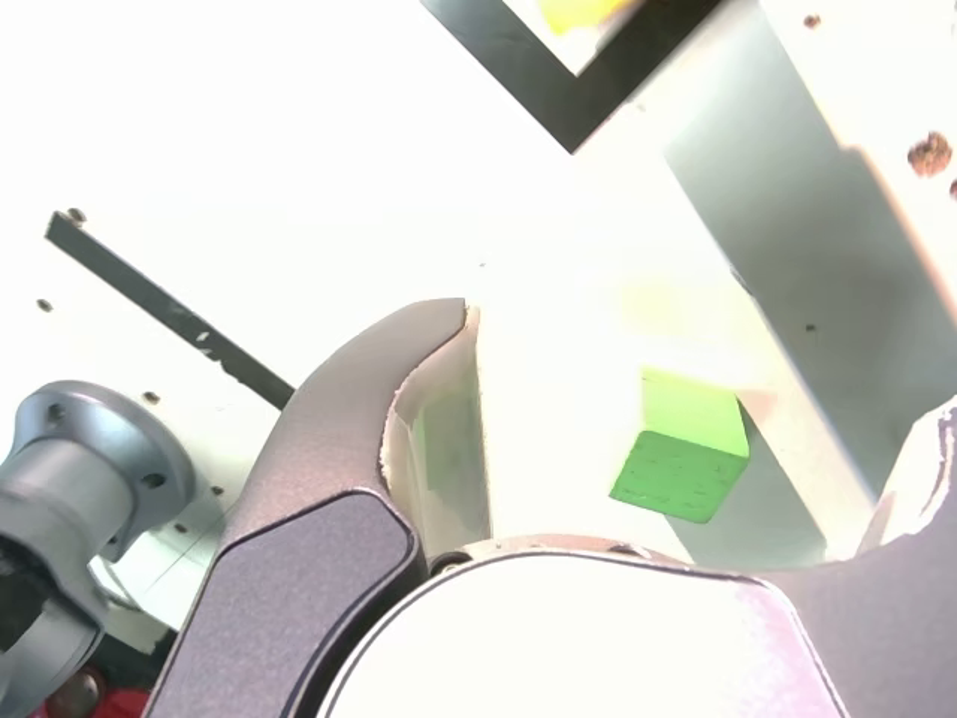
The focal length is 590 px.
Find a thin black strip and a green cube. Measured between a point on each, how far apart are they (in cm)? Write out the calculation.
Thin black strip: pixel (174, 314), depth ≈ 27.5 cm
Green cube: pixel (690, 455), depth ≈ 20.1 cm
Gap across the image ≈ 22.3 cm
Depth gap = 27.5 - 20.1 = 7.4 cm
Distance = √(gap across the image² + depth gap²) = √(22.3² + 7.4²) = 23.5 cm
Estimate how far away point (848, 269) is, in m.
0.199
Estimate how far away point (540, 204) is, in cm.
20.9
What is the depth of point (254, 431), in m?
0.309
